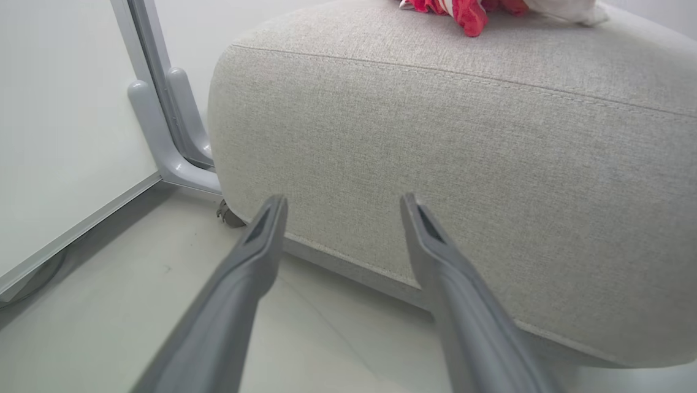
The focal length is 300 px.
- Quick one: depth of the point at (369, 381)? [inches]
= 14.5
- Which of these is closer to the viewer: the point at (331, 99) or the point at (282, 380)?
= point at (331, 99)
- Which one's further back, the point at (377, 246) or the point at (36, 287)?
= point at (36, 287)
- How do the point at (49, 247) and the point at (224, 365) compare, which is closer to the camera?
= point at (224, 365)
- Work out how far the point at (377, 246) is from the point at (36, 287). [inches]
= 20.9
